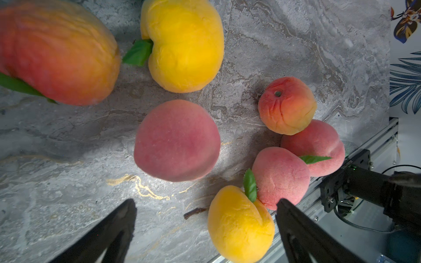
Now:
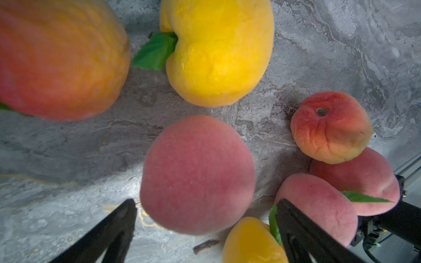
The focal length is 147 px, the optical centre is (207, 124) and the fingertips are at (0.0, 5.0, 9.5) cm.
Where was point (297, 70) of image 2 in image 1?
[260, 62]
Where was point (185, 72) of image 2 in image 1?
[159, 66]
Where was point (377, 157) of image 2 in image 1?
[325, 126]
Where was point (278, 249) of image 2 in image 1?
[248, 202]
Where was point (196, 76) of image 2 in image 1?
[167, 68]
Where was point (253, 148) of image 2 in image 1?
[229, 129]
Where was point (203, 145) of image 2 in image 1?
[176, 116]
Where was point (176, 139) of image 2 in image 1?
[157, 115]
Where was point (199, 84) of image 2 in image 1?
[170, 74]
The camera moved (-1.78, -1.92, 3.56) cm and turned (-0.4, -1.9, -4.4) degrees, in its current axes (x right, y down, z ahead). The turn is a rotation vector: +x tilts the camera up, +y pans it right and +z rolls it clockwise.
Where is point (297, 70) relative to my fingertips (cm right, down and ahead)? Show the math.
Same point in image 1: (260, 62)
Lens distortion: small
Without the rotation = (260, 62) rotated by (0.4, 1.9, 4.4) degrees = (270, 64)
Disparity in x = 270 - 297 = -27 px
Pixels from centre = 270 - 207 = 63 px
Depth = (focal length · move right - pixels from centre · move ahead) / disparity = (147 · (-1.78) - 63 · 3.56) / (-27) = (-261.66 - 224.28) / (-27) = -485.94 / (-27) = 18.0 cm
Right of the camera ≈ 11.0 cm
Down from the camera ≈ -6.2 cm
Offset = (right, down, depth) - fingertips = (11.0, -6.2, 18.0) - (0.0, 5.0, 9.5) = (11.0, -11.2, 8.5) cm
Between the fingers? no
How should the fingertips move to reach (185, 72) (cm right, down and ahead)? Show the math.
Same point in image 1: (159, 66)
Lens distortion: small
Without the rotation = (159, 66) rotated by (0.4, 1.9, 4.4) degrees = (169, 62)
Disparity in x = 169 - 185 = -16 px
Pixels from centre = 169 - 207 = -38 px
Depth = (focal length · move right - pixels from centre · move ahead) / disparity = (147 · (-1.78) - (-38) · 3.56) / (-16) = (-261.66 - (-135.28)) / (-16) = -126.38 / (-16) = 7.9 cm
Right of the camera ≈ -1.2 cm
Down from the camera ≈ -2.6 cm
Offset = (right, down, depth) - fingertips = (-1.2, -2.6, 7.9) - (0.0, 5.0, 9.5) = (-1.2, -7.6, -1.6) cm
Between the fingers? no
